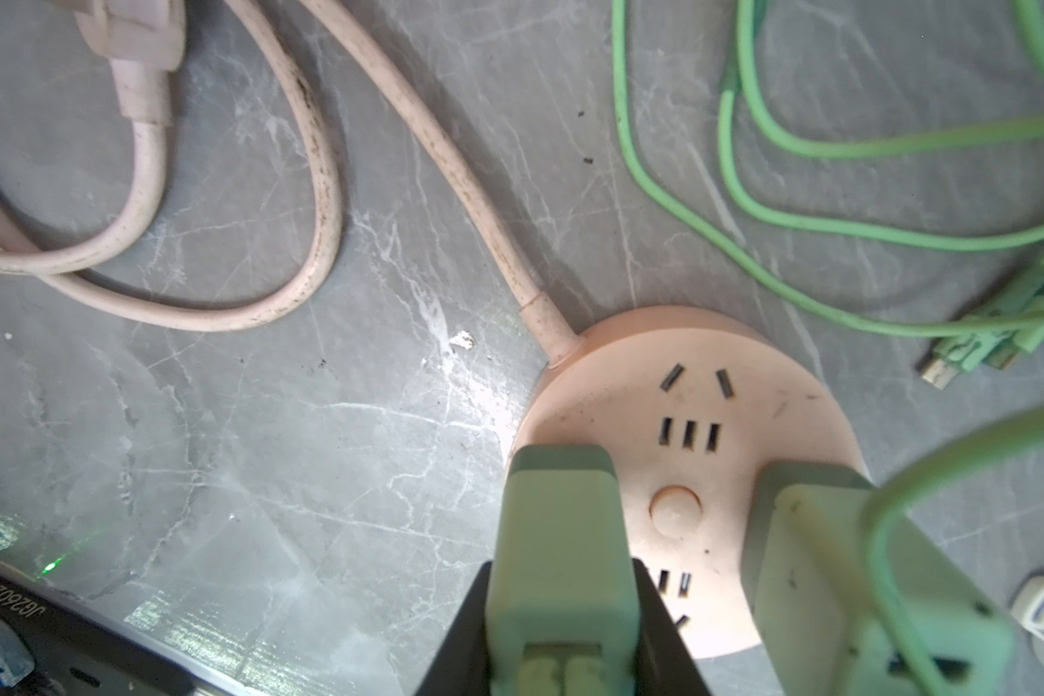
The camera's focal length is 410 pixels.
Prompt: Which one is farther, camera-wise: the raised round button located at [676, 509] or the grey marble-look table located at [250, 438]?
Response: grey marble-look table

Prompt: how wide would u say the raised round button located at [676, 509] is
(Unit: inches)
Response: 0.5

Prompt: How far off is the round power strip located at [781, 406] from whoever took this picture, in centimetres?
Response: 10.3

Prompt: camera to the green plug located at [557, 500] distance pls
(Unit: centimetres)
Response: 8.7

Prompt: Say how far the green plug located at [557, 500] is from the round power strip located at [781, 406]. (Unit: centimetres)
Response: 6.2

